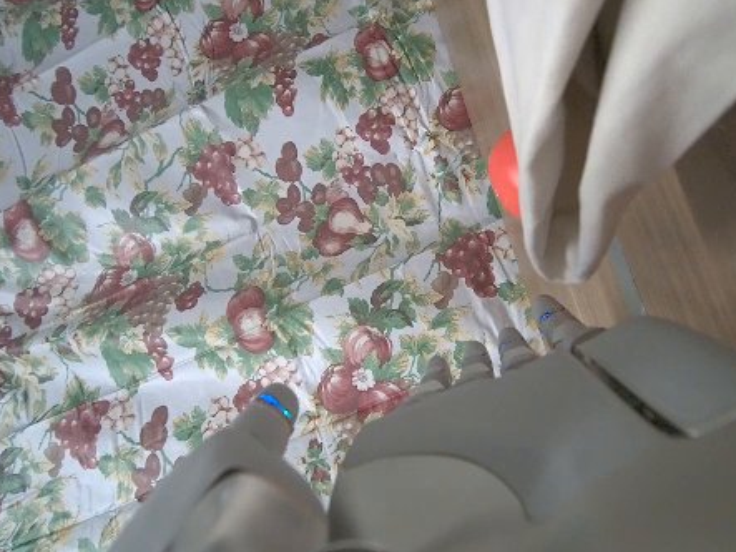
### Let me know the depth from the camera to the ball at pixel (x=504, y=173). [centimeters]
23.2 cm from the camera.

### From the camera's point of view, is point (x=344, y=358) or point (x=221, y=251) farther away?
My answer is point (x=221, y=251).

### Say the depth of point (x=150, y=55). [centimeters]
Around 67.9 cm.

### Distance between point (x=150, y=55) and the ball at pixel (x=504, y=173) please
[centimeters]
Around 69.0 cm.

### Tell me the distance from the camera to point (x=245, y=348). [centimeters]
Close to 53.8 cm.

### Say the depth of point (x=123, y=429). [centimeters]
It's about 57.3 cm away.

